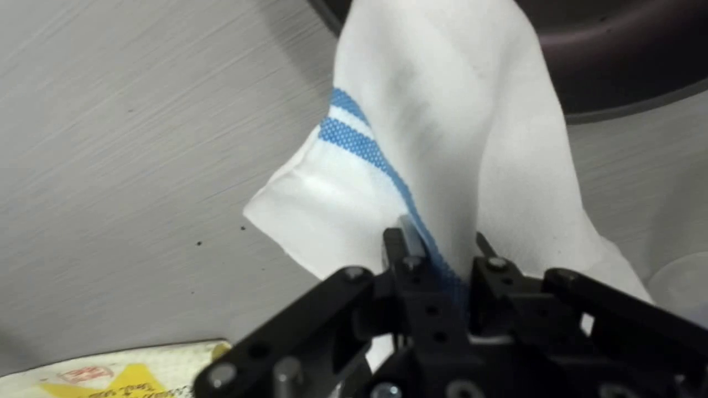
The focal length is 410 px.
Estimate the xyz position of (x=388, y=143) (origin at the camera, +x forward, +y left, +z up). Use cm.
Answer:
(15.1, -1.2, 2.1)

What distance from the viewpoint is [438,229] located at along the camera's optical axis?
14.0 centimetres

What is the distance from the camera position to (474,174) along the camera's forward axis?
0.142m

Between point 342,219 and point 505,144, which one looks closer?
point 505,144

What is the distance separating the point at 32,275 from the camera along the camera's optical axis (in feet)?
1.533

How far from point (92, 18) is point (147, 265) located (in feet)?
0.834

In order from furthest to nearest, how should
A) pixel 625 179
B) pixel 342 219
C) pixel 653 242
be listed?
pixel 653 242 → pixel 625 179 → pixel 342 219

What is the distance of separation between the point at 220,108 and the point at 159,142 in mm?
68

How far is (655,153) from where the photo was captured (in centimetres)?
28.8

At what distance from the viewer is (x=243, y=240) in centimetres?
39.5

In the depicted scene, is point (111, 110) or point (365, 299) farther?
point (111, 110)

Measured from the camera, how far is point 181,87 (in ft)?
1.004

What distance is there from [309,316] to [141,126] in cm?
29.5

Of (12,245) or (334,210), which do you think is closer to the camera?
(334,210)

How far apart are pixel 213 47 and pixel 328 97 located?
8.7 cm

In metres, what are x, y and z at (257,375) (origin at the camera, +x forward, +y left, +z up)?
(0.083, 0.020, -0.036)

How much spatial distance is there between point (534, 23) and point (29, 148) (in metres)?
0.405

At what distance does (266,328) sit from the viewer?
97 millimetres

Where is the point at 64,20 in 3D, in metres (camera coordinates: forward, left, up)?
(0.279, 0.200, 0.124)

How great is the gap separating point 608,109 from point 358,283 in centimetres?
17.6

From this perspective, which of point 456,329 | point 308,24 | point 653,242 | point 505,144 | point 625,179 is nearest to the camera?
point 456,329

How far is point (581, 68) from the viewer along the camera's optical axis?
0.749 feet

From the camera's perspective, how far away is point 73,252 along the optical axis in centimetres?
43.4
